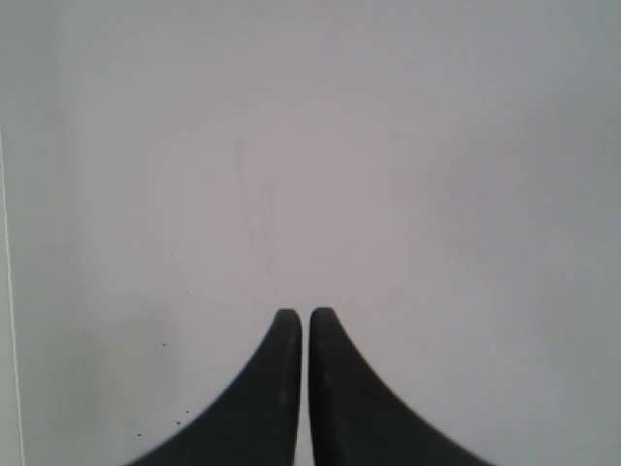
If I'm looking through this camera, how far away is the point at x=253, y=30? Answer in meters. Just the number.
0.758
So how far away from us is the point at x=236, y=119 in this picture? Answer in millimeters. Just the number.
774
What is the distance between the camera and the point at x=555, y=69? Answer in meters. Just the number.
0.632
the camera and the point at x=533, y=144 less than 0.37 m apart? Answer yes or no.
no
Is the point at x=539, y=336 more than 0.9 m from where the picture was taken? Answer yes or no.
no
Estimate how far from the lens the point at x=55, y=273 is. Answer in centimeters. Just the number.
89.7
